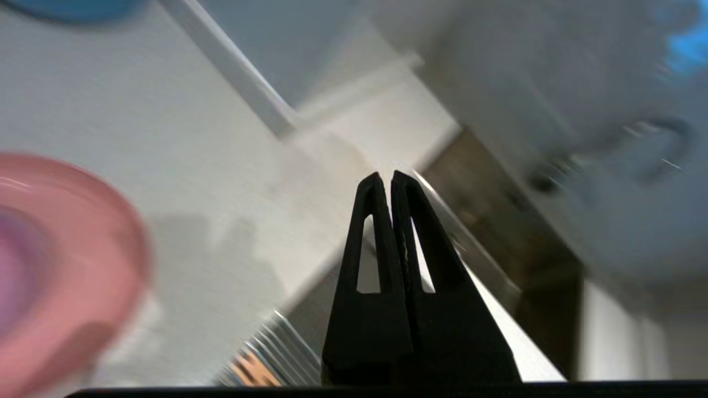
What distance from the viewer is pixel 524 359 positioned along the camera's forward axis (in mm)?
586

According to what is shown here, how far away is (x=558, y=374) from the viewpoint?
621 millimetres
